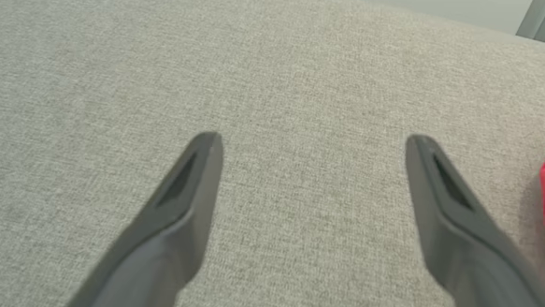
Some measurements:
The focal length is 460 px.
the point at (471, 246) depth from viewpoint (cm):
7
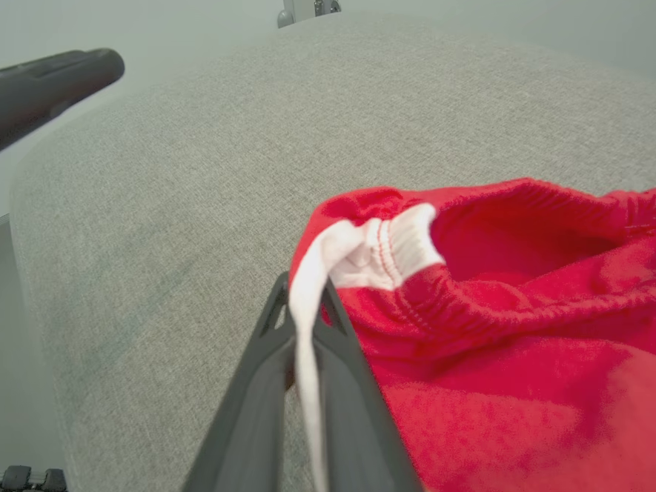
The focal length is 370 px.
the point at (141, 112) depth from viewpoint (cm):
34
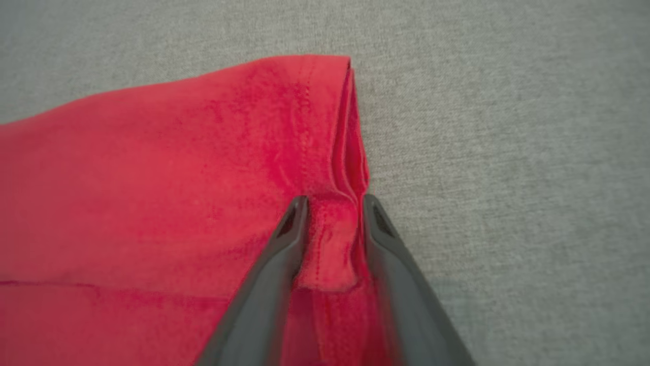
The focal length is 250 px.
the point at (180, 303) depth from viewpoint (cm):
9
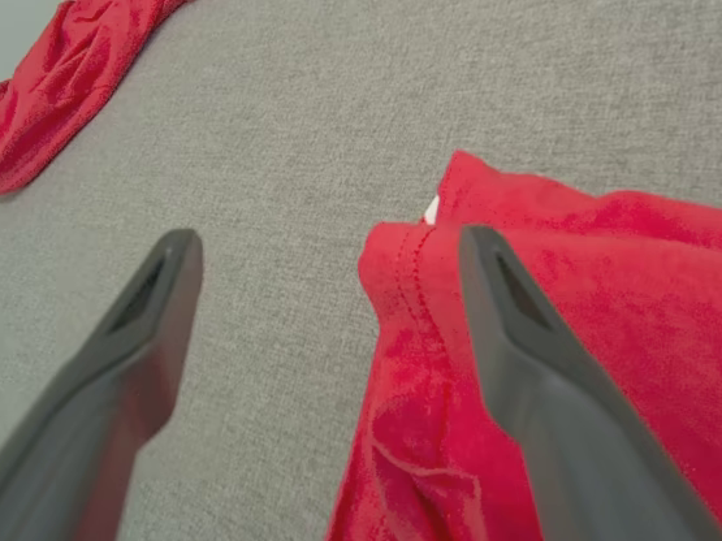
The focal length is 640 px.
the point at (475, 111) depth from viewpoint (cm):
22
